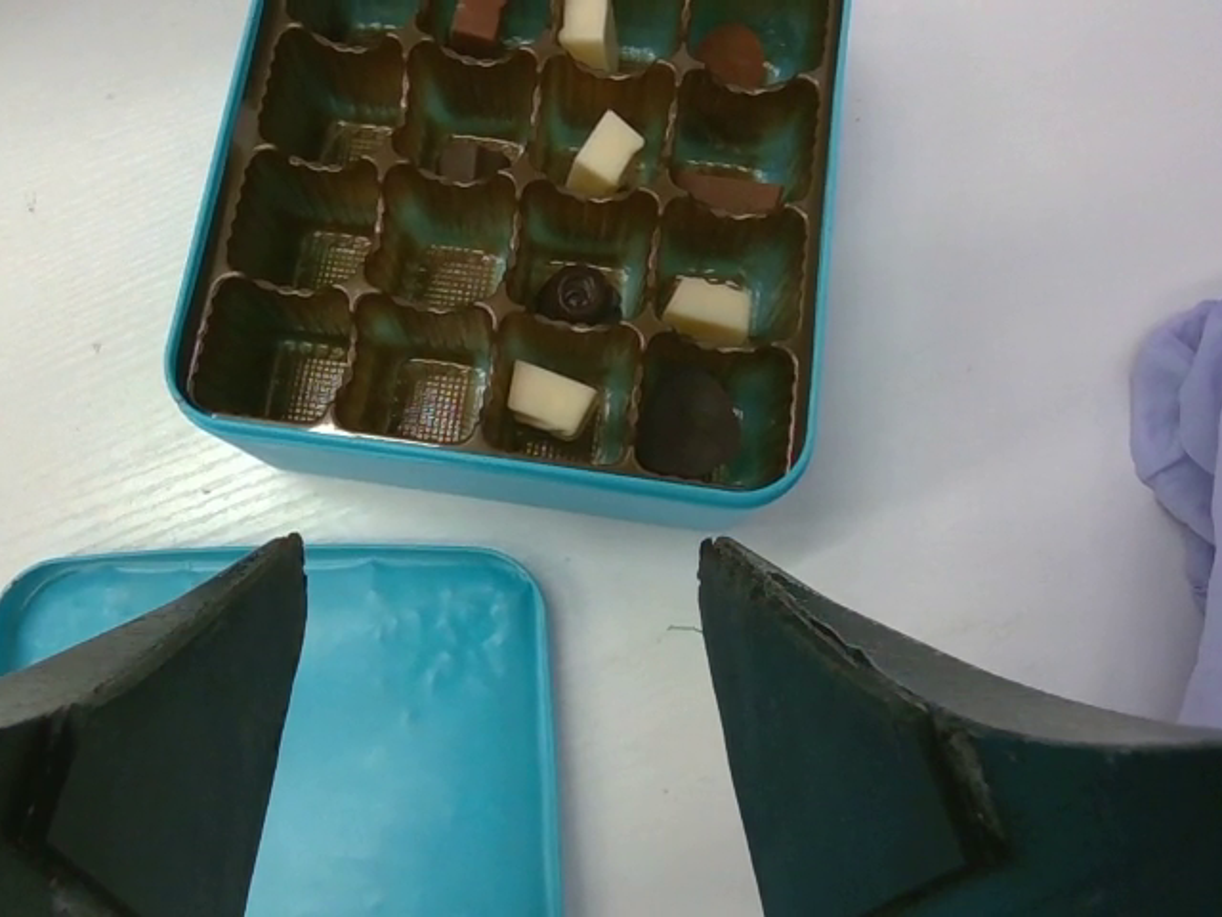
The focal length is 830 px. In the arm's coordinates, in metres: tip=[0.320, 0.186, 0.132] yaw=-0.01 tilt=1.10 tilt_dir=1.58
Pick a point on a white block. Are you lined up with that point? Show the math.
White block: at (548, 402)
Going straight down, the gripper lands at: (519, 590)
Error right in the picture: about 0.010 m
Error up in the picture: about 0.055 m
Picture right, in the arm's axes = (cos(yaw), sin(yaw)) = (cos(-0.01), sin(-0.01)) = (1.000, -0.010)
Picture up, in the arm's axes = (-sin(yaw), cos(yaw)) = (0.010, 1.000)
Move = error right * picture right + error up * picture up = 0.010 * (1.000, -0.010) + 0.055 * (0.010, 1.000) = (0.011, 0.055) m
Target = tip + move = (0.320, 0.186) + (0.011, 0.055) = (0.331, 0.241) m
Length of the move = sqrt(0.011^2 + 0.055^2) = 0.056 m
Lined up (within 0.02 m)? 0.056 >= 0.02, so no
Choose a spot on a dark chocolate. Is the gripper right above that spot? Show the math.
Dark chocolate: at (728, 48)
Going straight down, the gripper lands at: (519, 590)
Error right in the picture: about 0.072 m
Error up in the picture: about 0.176 m
Picture right, in the arm's axes = (cos(yaw), sin(yaw)) = (cos(-0.01), sin(-0.01)) = (1.000, -0.010)
Picture up, in the arm's axes = (-sin(yaw), cos(yaw)) = (0.010, 1.000)
Move = error right * picture right + error up * picture up = 0.072 * (1.000, -0.010) + 0.176 * (0.010, 1.000) = (0.074, 0.175) m
Target = tip + move = (0.320, 0.186) + (0.074, 0.175) = (0.394, 0.361) m
Length of the move = sqrt(0.074^2 + 0.175^2) = 0.190 m
Lined up (within 0.02 m)? 0.190 >= 0.02, so no
